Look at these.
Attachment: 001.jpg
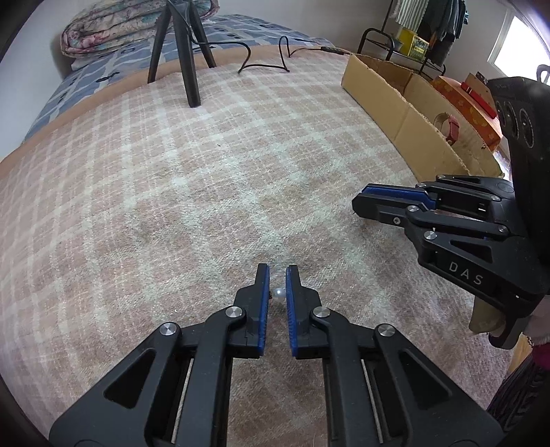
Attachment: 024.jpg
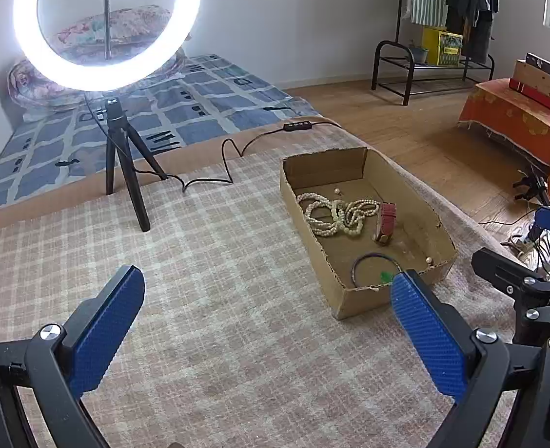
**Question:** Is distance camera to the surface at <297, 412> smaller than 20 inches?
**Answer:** Yes

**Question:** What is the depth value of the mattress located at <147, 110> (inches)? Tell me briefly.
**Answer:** Close to 32.8 inches.

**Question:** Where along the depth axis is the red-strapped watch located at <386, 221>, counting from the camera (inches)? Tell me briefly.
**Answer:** The camera is 14.9 inches from the red-strapped watch located at <386, 221>.

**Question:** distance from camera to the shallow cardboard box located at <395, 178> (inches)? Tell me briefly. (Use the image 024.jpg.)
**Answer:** Estimated at 17.5 inches.

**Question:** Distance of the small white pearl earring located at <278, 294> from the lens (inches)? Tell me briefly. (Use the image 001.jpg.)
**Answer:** It's about 5.0 inches away.

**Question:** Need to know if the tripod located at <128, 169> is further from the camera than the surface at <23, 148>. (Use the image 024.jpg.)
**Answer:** No

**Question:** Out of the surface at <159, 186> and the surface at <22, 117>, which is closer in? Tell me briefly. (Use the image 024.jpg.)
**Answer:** It looks like the surface at <159, 186> is nearer.

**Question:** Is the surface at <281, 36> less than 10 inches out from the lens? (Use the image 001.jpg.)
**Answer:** No

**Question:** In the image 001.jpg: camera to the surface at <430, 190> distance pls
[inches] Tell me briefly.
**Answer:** It's about 4.9 inches away.

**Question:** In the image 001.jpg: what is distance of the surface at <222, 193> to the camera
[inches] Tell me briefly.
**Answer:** Roughly 6.3 inches from the viewpoint.

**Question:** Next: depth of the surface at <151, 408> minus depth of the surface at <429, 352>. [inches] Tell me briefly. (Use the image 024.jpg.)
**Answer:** Depth difference is 6.6 inches.

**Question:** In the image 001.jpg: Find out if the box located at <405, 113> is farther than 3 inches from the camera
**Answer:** Yes

